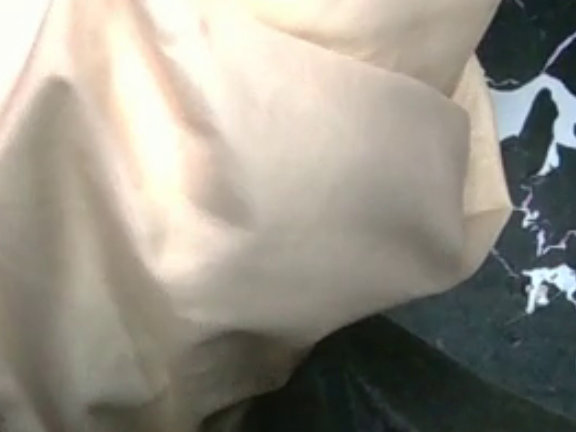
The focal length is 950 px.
Operator: depth of pixel column 456, row 150
A) 404 mm B) 95 mm C) 195 mm D) 46 mm
Robot: B)
Operator: Please tell me the depth of pixel column 121, row 99 as seen from the camera.
A) 79 mm B) 48 mm
Robot: A)
Operator: Is pixel column 242, row 430 or is pixel column 296, row 288 the farther one from the camera?
A) pixel column 296, row 288 B) pixel column 242, row 430
Robot: B)
Operator: I need the actual distance from pixel column 456, row 150 to pixel column 242, row 430, not the on-screen one.
A) 39 mm B) 73 mm
Robot: A)
Operator: Could you check if pixel column 68, row 321 is closer to the camera than 40 mm?
A) No B) Yes
Robot: A)
